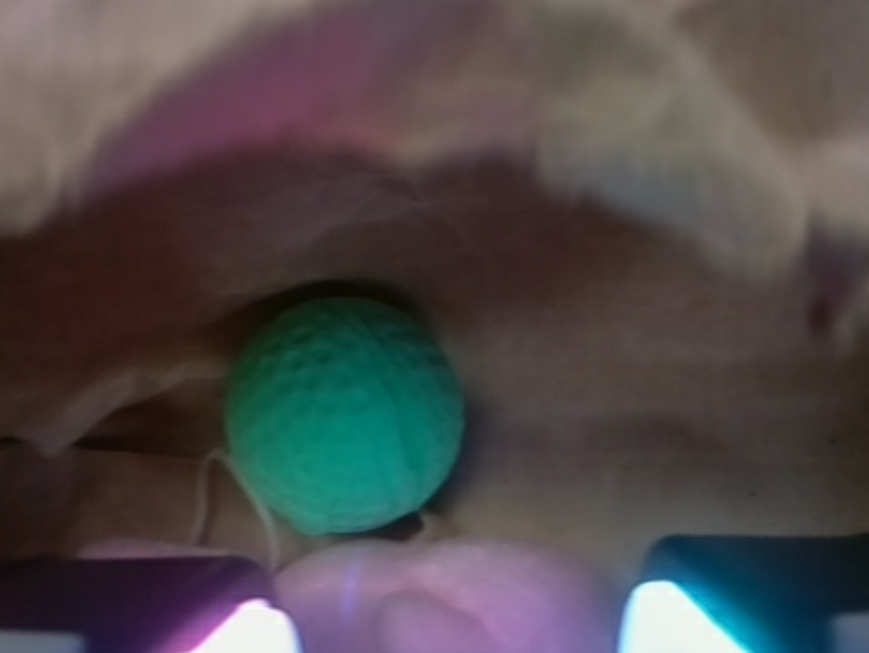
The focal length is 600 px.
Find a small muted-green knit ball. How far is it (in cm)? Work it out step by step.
Location: (344, 402)
Endpoints: (261, 333), (427, 499)
Span in the image = √((427 - 261)² + (499 - 333)²) = 235 px
Physical span ≈ 4.2 cm
Distance from the camera = focal length × physical span / span in the image = 600 × 4.2 / 235 = 10.7 cm
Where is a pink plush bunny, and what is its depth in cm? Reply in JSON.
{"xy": [457, 650], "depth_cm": 8.6}
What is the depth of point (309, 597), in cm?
9.7
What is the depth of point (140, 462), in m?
0.14
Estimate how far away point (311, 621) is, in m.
0.10
